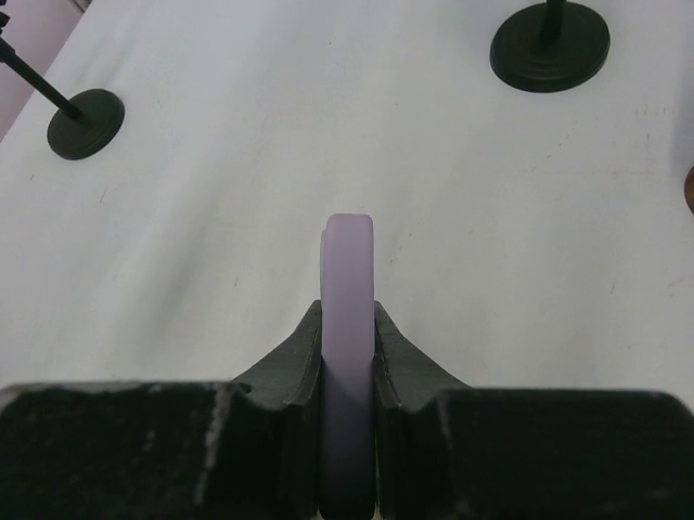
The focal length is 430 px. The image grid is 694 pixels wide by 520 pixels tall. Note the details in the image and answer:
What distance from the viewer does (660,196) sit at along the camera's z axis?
34.7 centimetres

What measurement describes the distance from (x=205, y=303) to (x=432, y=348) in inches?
8.85

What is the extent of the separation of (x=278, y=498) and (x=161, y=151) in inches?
21.34

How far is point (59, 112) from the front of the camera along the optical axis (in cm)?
57.8

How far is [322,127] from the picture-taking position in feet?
1.542

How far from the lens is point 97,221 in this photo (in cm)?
50.4

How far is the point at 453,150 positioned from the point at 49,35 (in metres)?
0.719

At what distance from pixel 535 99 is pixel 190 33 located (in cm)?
48.4

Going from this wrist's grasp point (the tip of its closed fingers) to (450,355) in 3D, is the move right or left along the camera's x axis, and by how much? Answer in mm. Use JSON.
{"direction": "right", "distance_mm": 81}

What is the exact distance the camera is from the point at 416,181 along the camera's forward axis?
41.2cm

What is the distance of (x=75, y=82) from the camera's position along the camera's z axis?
62.8 cm

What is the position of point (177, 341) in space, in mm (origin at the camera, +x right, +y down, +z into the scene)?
(-170, 77, 412)

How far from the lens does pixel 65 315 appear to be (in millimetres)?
460

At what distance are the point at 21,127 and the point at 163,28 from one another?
0.255 metres

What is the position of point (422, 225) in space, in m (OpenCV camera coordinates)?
(0.065, -0.034, 0.392)

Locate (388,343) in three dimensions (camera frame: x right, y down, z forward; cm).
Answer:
(0.9, 2.0, 10.3)

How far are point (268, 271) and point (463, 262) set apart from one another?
0.185 m

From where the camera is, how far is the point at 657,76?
389mm

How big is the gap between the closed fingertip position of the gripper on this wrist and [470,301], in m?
0.228

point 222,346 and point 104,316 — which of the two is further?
point 104,316

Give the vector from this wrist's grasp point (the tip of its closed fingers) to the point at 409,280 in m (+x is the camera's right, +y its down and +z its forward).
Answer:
(0.052, -0.002, 0.226)

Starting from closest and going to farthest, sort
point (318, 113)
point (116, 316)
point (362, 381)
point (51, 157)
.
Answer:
1. point (362, 381)
2. point (116, 316)
3. point (318, 113)
4. point (51, 157)

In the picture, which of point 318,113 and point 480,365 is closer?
point 480,365

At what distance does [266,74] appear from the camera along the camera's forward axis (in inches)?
20.75

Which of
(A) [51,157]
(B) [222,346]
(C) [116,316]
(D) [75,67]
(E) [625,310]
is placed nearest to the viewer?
(E) [625,310]

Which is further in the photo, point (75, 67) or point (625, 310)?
point (75, 67)

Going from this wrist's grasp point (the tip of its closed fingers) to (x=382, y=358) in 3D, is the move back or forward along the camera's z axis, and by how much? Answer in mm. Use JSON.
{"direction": "back", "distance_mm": 55}
